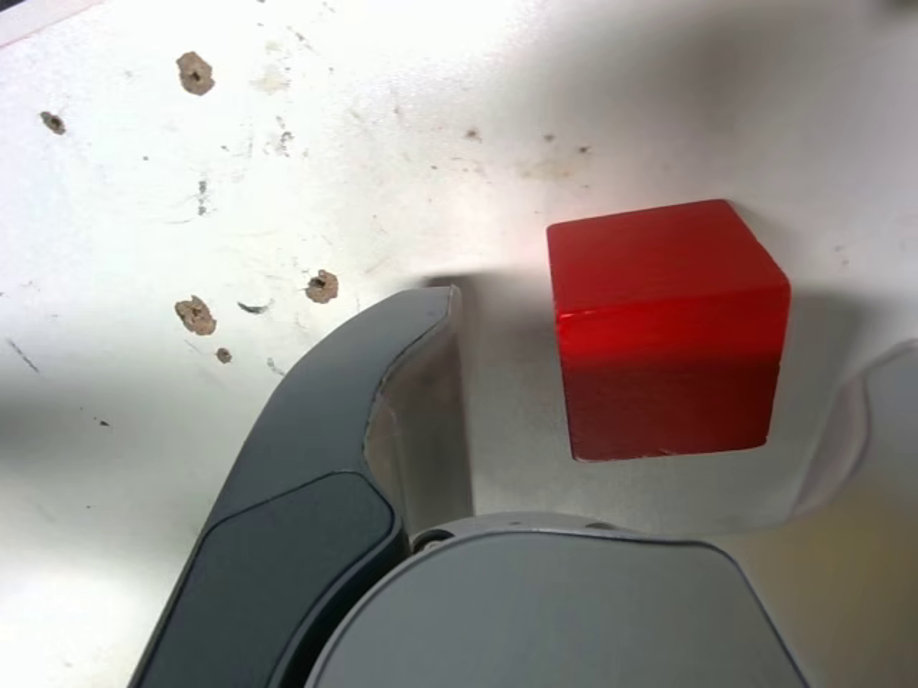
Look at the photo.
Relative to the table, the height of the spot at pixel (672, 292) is 1.5 inches.
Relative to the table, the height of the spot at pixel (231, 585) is 3.6 inches.
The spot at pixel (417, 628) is 3.9 inches above the table.
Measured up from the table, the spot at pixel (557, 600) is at 3.8 inches.
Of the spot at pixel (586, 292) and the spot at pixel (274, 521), the spot at pixel (586, 292) is lower.
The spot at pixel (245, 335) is 0.0 inches above the table.
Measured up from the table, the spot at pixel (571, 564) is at 3.6 inches.
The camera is 4.9 inches above the table.
